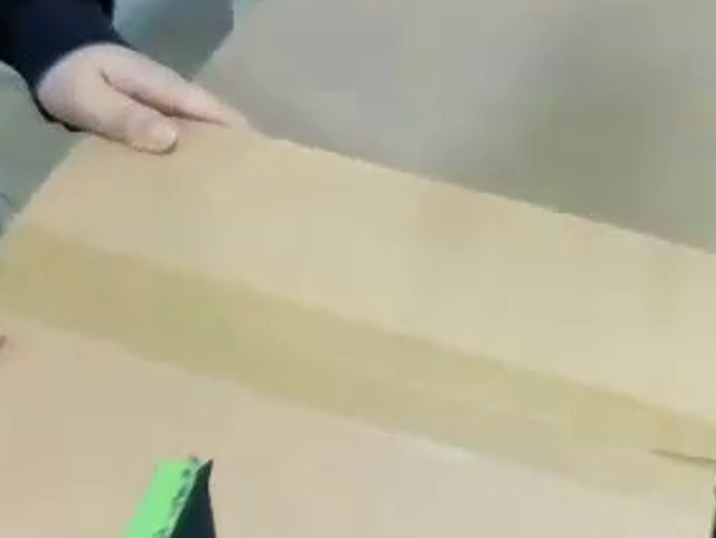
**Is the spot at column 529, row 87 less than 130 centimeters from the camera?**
yes

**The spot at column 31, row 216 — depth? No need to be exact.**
44 centimeters

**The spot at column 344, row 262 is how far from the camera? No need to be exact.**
41 centimeters

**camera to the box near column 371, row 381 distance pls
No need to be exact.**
37 centimeters

